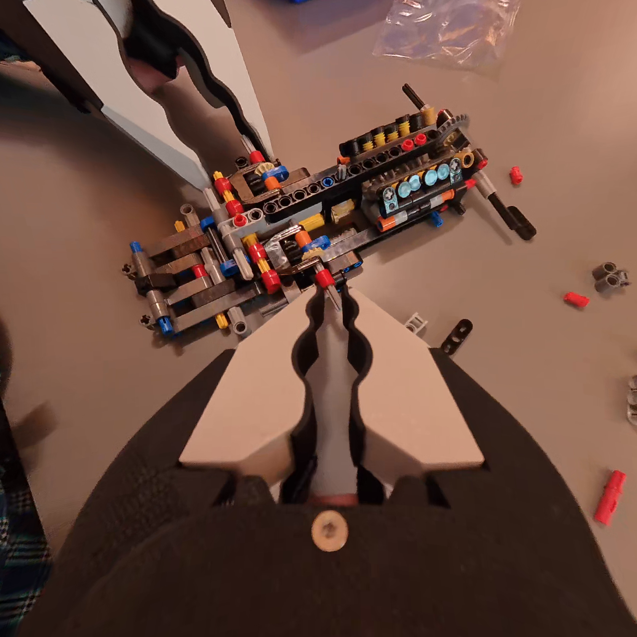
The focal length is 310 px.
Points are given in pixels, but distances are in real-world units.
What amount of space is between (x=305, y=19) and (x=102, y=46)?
7.39 inches

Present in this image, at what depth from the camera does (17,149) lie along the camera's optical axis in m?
0.225

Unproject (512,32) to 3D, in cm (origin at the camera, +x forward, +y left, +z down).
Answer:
(22.8, -14.9, -22.0)

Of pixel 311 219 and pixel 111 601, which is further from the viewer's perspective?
pixel 311 219

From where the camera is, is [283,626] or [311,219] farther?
[311,219]

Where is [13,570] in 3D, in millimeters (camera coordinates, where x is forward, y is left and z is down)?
(141, 133, 110)

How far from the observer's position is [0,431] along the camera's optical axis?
0.521 ft

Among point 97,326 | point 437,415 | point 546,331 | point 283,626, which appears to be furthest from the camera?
point 97,326

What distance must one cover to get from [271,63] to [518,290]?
245 millimetres

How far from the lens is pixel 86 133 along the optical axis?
0.742 ft

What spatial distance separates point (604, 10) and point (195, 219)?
1.182 ft

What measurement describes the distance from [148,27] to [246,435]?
0.212 meters

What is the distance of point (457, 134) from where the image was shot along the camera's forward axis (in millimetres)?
165

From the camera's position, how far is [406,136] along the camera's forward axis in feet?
0.535

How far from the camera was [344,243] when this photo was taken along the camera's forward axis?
174 millimetres

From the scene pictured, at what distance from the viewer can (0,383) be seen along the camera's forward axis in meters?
0.170

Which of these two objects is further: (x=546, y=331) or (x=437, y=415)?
(x=546, y=331)

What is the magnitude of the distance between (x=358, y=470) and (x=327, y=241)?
113mm

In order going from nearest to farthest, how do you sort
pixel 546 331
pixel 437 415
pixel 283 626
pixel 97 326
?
1. pixel 283 626
2. pixel 437 415
3. pixel 546 331
4. pixel 97 326

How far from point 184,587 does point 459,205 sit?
201 millimetres

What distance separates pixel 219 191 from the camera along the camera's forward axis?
17.2 centimetres

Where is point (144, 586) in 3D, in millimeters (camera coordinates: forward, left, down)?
(45, 24, 38)

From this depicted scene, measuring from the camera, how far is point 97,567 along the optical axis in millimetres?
50
